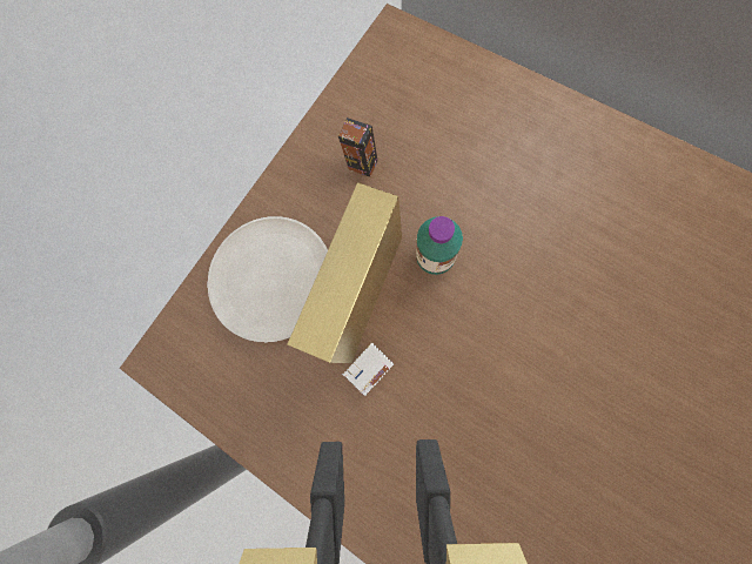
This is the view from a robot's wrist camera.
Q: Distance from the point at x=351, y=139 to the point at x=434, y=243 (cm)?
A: 18.5
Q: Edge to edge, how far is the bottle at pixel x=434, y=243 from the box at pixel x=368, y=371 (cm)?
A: 13.0
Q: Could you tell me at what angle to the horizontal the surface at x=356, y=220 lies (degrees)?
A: 0
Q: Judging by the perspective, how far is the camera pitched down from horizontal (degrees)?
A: 77
